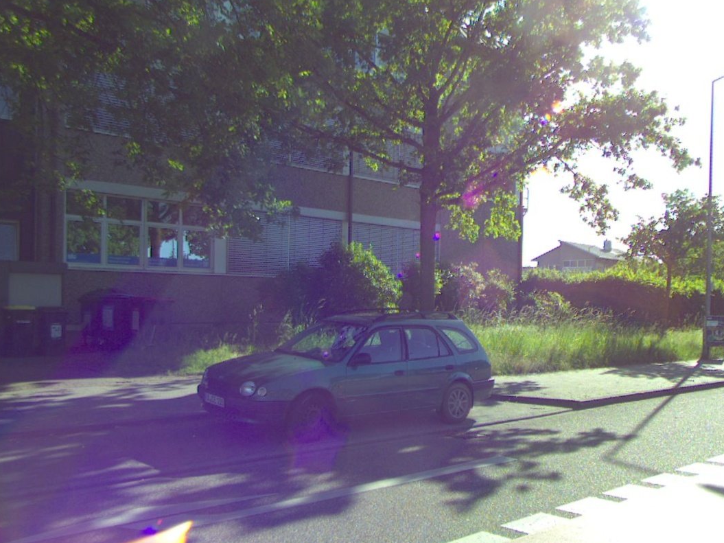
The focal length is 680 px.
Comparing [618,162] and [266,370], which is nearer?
[266,370]

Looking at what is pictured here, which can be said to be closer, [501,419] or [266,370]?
[266,370]

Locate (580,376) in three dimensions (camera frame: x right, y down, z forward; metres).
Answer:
(4.51, 2.09, 14.00)

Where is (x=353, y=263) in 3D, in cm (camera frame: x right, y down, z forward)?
(-23, -19, 1809)

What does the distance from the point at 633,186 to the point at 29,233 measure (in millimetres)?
15775

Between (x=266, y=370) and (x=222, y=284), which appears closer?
(x=266, y=370)

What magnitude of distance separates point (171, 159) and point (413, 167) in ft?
24.9

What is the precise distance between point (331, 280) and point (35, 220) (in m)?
8.31

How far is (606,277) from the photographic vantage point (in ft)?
93.8

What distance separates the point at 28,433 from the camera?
740 centimetres

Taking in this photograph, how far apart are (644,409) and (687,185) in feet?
52.9

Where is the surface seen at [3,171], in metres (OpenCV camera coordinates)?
(-9.57, -2.56, 18.29)

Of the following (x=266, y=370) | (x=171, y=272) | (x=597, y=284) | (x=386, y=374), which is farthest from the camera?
(x=597, y=284)

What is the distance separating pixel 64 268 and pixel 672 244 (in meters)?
19.2

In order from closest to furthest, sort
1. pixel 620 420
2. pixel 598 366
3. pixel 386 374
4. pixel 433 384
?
pixel 386 374 < pixel 433 384 < pixel 620 420 < pixel 598 366

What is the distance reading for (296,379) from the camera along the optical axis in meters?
7.55

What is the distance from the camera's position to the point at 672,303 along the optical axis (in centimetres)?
2881

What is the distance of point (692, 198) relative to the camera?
80.6ft

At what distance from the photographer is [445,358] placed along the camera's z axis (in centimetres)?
907

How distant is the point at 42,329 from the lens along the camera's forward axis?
48.5 ft

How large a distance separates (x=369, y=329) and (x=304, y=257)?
625 inches

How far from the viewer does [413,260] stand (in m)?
22.9

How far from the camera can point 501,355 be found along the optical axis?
15128 mm
